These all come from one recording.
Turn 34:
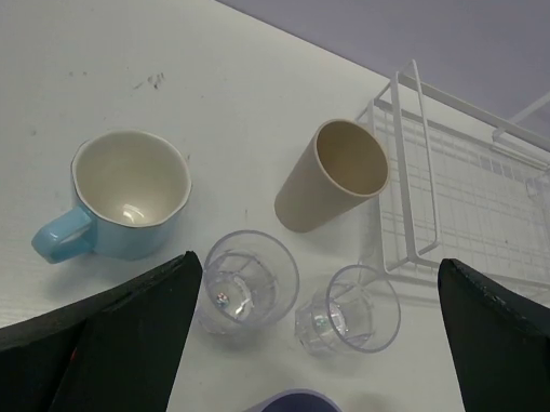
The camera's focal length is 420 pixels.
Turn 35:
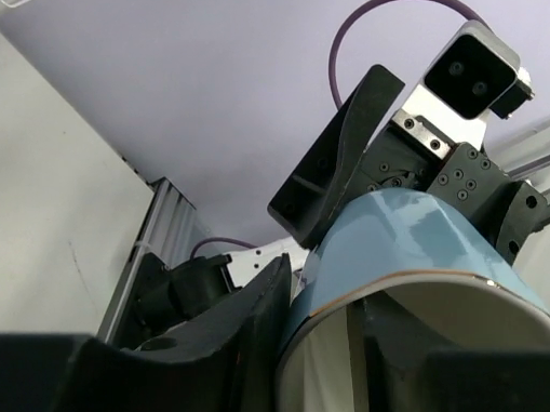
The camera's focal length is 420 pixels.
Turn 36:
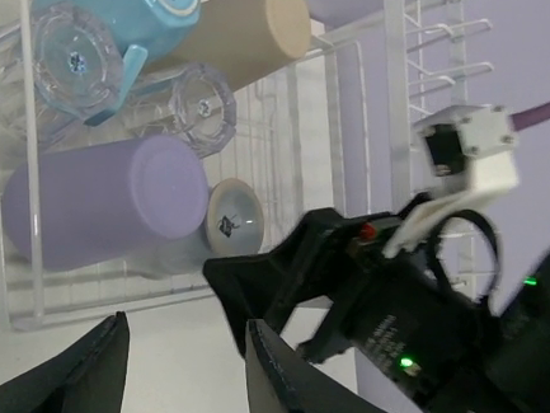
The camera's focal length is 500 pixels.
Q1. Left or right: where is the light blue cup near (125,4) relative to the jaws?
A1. Left.

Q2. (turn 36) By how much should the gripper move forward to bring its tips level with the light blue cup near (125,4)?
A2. 9.3 in.

